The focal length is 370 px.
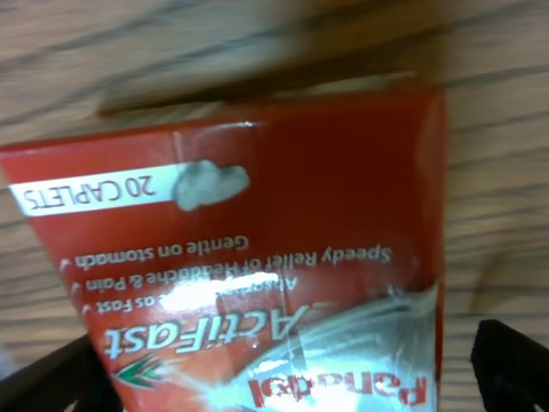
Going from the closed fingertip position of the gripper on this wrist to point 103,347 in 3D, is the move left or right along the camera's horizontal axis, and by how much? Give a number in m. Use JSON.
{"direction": "left", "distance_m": 0.039}

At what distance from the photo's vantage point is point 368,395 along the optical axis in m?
0.07

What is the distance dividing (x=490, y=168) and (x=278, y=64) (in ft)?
0.17

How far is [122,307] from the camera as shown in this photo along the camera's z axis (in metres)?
0.07

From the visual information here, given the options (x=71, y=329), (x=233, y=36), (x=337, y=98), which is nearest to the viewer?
(x=337, y=98)

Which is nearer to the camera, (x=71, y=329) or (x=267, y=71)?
(x=267, y=71)

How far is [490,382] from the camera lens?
0.08 m

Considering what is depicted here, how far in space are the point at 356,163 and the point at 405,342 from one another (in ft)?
0.12

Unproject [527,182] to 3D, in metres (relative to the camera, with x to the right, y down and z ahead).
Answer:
(0.059, -0.005, 0.082)

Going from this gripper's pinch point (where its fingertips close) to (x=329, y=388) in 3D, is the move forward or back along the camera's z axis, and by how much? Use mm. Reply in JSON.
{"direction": "back", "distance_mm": 22}

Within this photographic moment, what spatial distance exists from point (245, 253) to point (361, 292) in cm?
2.1

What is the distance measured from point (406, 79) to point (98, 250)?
0.07 metres

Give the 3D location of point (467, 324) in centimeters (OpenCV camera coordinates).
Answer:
(5.6, 3.4, 10.3)

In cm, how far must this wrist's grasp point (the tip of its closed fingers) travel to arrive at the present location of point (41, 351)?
9.1

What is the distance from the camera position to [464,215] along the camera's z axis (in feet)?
0.29

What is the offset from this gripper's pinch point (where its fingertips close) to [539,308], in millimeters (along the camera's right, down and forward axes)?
(67, -6, 3)

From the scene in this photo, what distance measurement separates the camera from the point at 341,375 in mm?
71

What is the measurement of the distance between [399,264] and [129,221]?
0.05 metres

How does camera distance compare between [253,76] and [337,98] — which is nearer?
[337,98]

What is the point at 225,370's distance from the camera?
2.87 inches

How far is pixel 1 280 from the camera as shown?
11.5cm

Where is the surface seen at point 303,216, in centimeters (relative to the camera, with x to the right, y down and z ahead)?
(0.5, 0.2, 6.0)

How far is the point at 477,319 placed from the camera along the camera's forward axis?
4.02 inches

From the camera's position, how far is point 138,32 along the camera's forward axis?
78 mm

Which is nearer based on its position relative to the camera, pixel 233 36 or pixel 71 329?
pixel 233 36

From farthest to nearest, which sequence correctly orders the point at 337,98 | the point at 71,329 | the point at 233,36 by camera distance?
1. the point at 71,329
2. the point at 233,36
3. the point at 337,98
